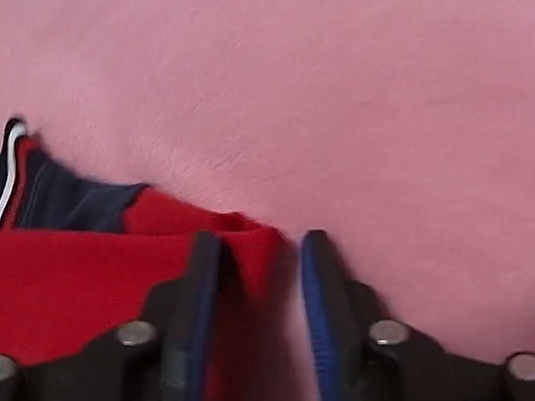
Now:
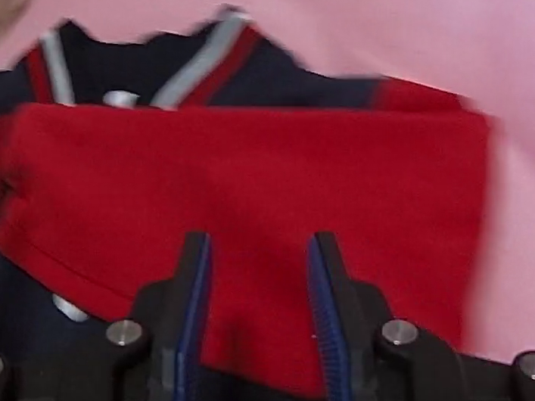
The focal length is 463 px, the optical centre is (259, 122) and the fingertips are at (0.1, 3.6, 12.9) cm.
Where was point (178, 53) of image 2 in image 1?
[0, 177]
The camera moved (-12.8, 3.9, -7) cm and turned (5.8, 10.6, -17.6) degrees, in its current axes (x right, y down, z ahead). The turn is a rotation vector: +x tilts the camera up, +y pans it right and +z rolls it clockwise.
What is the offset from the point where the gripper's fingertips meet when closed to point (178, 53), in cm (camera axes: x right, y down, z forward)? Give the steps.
Same point in image 1: (0, 177)
Lens distortion: too large to triangulate
Estimated depth ≈ 24.6 cm
Right of the camera = (x − centre x) × depth / focal length = (178 − 259) × 24.6 / 463 = -4.3 cm
Down from the camera = (y − centre y) × depth / focal length = (53 − 122) × 24.6 / 463 = -3.7 cm
From the fingertips = (right, down, depth) − fingertips = (-4.3, -3.7, 24.6) − (0.1, 3.6, 12.9) = (-4.4, -7.3, 11.7) cm
Would the fingertips close on that exact spot? no
